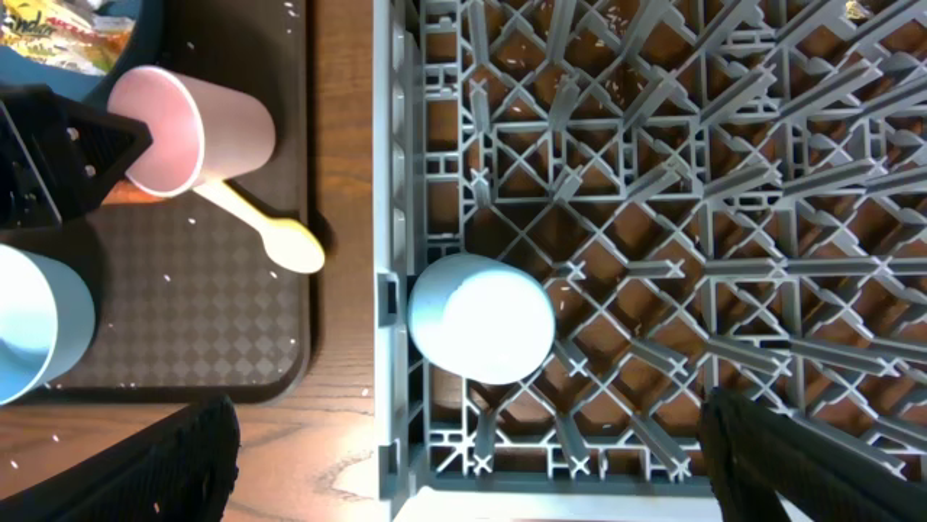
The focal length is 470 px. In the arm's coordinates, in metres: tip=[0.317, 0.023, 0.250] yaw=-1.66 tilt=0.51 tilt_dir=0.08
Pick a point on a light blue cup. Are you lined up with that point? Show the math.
Light blue cup: at (481, 311)
Spot straight below the gripper: (485, 353)
Error right in the image ≈ -0.002 m
Error up in the image ≈ 0.020 m
Image right, in the arm's axes = (cos(yaw), sin(yaw)) = (cos(-1.66), sin(-1.66)) = (-0.089, -0.996)
Image up, in the arm's axes = (-sin(yaw), cos(yaw)) = (0.996, -0.089)
Move = error right * image right + error up * image up = -0.002 * (-0.089, -0.996) + 0.020 * (0.996, -0.089) = (0.020, 0.000) m
New position = tip + move = (0.317, 0.023) + (0.020, 0.000) = (0.337, 0.023) m
Length of the move = sqrt(0.020^2 + 0.000^2) = 0.02000 m
Lined up (within 0.02 m)? 0.02000 >= 0.02, so no
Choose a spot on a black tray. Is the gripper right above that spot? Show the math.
Black tray: at (204, 334)
Spot straight below the gripper: (485, 353)
Error right in the image ≈ -0.228 m
Error up in the image ≈ -0.005 m (measured parallel to the ground, though from here the point appears above the landing spot)
Image right, in the arm's axes = (cos(yaw), sin(yaw)) = (cos(-1.66), sin(-1.66)) = (-0.089, -0.996)
Image up, in the arm's axes = (-sin(yaw), cos(yaw)) = (0.996, -0.089)
Move = error right * image right + error up * image up = -0.228 * (-0.089, -0.996) + (-0.005) * (0.996, -0.089) = (0.015, 0.228) m
New position = tip + move = (0.317, 0.023) + (0.015, 0.228) = (0.332, 0.251) m
Length of the move = sqrt(0.015^2 + 0.228^2) = 0.228 m
Lined up (within 0.02 m)? 0.228 >= 0.02, so no
